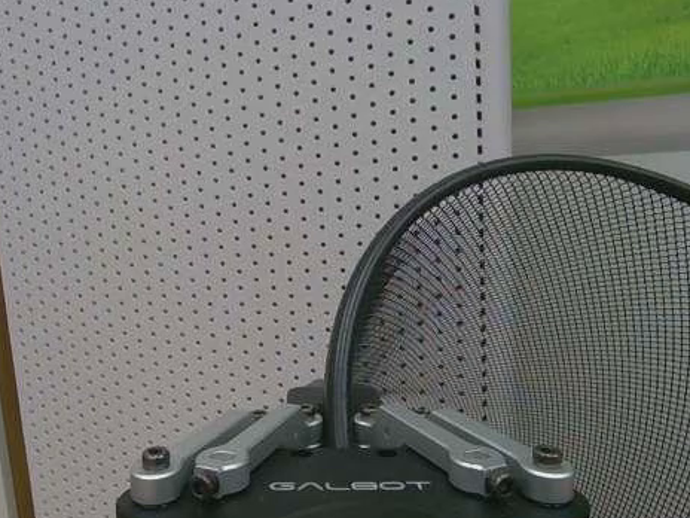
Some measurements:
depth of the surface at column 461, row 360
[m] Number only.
0.520
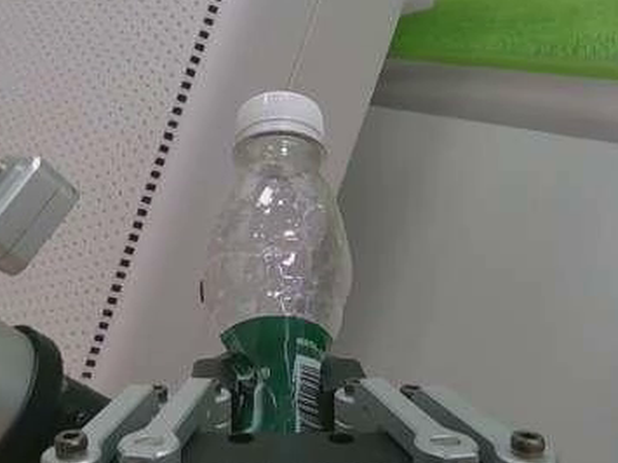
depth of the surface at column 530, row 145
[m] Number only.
1.007
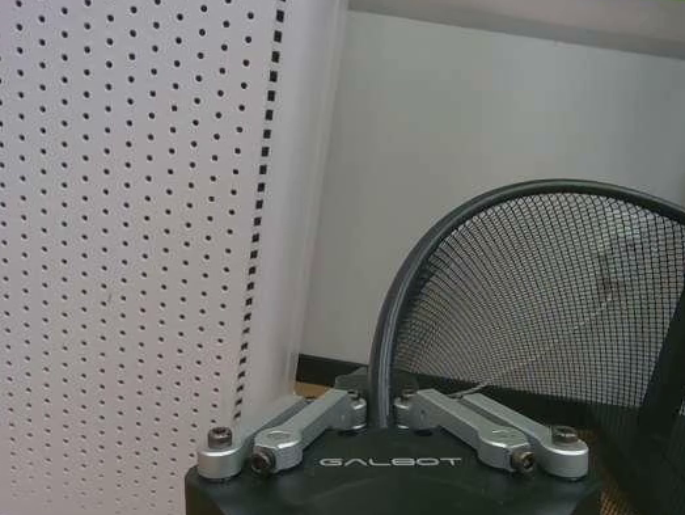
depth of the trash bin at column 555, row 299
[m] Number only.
0.934
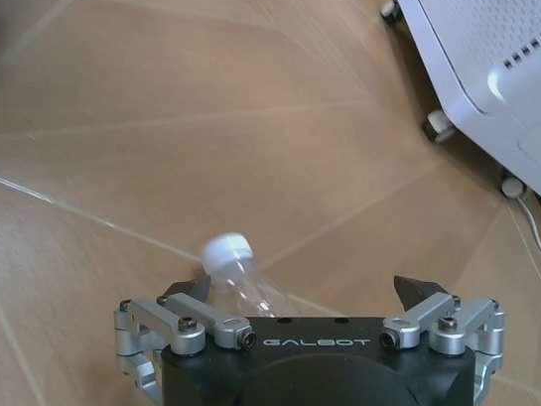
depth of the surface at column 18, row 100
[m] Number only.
0.252
